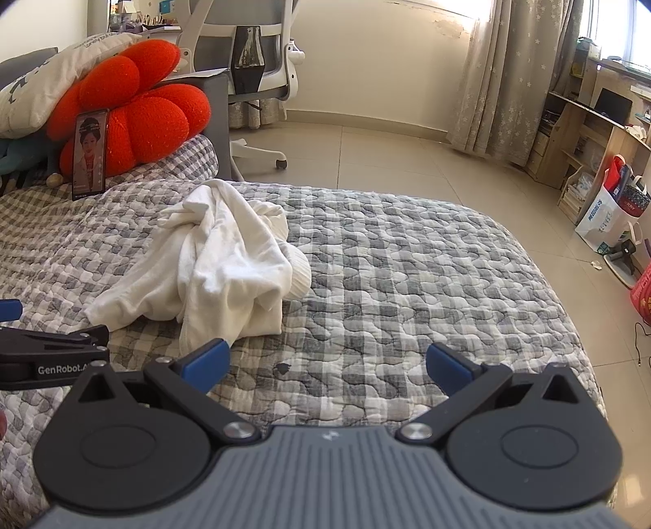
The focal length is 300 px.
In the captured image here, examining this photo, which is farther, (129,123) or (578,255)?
(578,255)

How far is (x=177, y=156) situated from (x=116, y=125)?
0.603 feet

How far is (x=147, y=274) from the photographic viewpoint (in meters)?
0.229

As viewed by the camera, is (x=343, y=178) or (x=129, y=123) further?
(x=343, y=178)

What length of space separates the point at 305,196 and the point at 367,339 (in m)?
0.233

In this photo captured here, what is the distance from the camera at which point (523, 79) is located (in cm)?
146.1

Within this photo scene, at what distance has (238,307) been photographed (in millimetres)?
202

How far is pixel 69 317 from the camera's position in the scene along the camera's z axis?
0.726 feet

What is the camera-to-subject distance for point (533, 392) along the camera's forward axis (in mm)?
61

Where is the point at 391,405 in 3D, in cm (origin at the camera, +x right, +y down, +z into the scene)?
(4.6, 9.6, 19.7)

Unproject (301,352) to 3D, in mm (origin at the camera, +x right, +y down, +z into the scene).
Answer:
(-20, 63, 225)

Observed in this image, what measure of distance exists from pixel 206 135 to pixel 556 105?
236.7 cm

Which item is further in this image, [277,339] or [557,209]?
[557,209]

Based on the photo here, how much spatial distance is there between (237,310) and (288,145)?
165.5 centimetres

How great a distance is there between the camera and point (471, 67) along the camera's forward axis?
1.523m

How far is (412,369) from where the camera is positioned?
0.220 meters

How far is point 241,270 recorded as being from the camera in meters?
0.218

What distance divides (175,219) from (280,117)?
6.466ft

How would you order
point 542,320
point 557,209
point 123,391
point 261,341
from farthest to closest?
1. point 557,209
2. point 542,320
3. point 261,341
4. point 123,391

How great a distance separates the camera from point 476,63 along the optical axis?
1468 millimetres

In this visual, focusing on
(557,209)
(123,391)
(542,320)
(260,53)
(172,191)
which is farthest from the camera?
(557,209)

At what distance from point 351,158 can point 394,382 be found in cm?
158.1

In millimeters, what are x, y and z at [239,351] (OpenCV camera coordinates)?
(-68, 63, 221)
